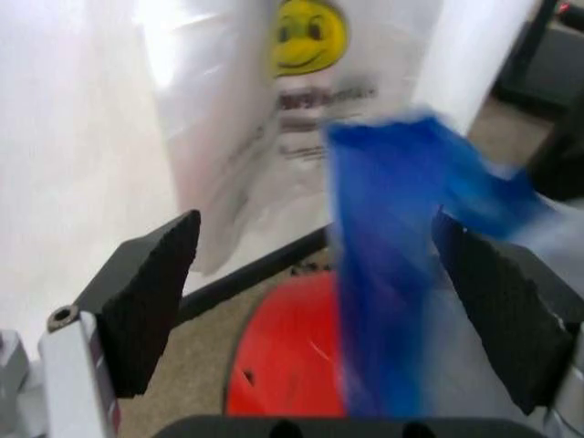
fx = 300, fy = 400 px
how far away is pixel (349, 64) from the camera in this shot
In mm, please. 335 mm
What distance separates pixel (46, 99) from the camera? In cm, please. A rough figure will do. 24 cm
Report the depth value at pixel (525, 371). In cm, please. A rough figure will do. 8 cm
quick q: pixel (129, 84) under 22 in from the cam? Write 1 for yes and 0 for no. 1
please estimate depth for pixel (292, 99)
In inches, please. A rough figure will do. 13 in
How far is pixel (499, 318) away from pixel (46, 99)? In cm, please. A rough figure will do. 32 cm
